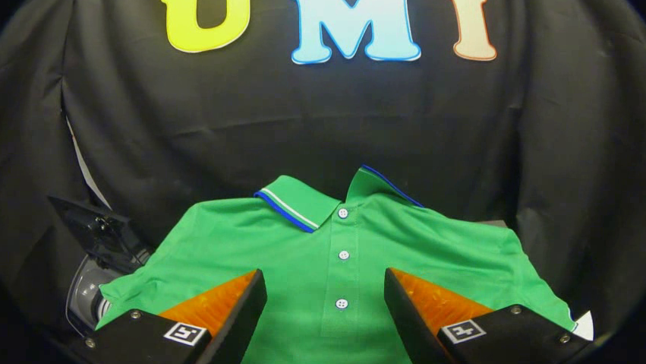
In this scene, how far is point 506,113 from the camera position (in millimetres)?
607

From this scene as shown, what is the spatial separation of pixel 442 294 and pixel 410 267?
3.70 inches

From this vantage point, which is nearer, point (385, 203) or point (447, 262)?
point (447, 262)

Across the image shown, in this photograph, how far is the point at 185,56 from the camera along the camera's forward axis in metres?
0.588

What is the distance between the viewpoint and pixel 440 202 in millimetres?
843

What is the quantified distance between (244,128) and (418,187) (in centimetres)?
61.7

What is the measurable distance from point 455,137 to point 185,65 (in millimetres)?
889

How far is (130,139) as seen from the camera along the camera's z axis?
66.2 cm

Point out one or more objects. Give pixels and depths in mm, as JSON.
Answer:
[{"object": "button placket", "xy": [341, 267], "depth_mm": 207}, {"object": "green polo shirt", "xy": [323, 343], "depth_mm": 145}]

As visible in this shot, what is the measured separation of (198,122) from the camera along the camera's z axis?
2.286 ft

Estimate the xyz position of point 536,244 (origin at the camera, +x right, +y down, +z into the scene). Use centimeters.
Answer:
(69.0, 24.7, 56.2)

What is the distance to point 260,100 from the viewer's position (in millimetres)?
687

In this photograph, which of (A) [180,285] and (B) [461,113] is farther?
(B) [461,113]

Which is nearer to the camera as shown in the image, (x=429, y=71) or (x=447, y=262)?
(x=447, y=262)

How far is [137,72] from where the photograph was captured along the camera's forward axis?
56.8 centimetres

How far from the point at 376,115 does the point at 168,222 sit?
0.898 m

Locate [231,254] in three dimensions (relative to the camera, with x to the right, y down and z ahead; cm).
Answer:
(-9.0, 8.3, 22.5)

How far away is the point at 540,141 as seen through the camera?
526 millimetres
